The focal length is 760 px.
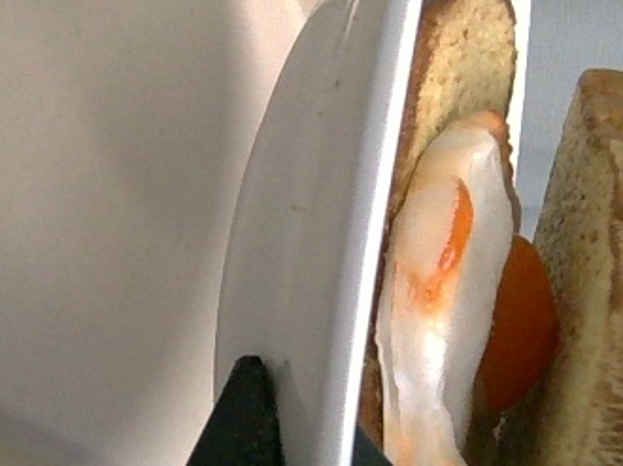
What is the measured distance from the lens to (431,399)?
12.7cm

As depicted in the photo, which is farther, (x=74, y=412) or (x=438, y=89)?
(x=74, y=412)

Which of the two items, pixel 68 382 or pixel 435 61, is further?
pixel 68 382

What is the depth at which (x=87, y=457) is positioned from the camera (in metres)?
0.214

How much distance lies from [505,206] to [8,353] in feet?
0.396

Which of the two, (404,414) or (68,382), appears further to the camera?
(68,382)

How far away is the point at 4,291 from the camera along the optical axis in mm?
177

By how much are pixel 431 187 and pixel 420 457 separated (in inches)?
1.75

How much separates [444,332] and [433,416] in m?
0.014

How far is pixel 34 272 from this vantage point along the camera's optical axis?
0.188 metres

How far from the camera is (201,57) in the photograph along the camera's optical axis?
0.275 m

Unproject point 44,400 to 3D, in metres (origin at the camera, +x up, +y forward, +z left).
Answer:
(-0.045, 0.194, 0.071)

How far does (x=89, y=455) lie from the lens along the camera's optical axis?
215 millimetres

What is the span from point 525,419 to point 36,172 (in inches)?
5.04

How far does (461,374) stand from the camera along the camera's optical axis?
0.133 meters

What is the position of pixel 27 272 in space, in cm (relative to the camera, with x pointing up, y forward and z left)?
(-1.0, 18.5, 7.3)

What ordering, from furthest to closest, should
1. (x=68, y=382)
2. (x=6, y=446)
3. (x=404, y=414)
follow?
(x=68, y=382)
(x=6, y=446)
(x=404, y=414)

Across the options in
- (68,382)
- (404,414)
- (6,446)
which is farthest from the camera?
(68,382)

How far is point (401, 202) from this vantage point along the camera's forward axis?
0.425ft

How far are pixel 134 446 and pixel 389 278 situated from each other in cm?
14.8

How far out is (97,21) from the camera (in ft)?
0.689

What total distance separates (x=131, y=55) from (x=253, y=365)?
159 mm

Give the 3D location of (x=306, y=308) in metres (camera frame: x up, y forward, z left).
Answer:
(-0.008, 0.078, 0.001)
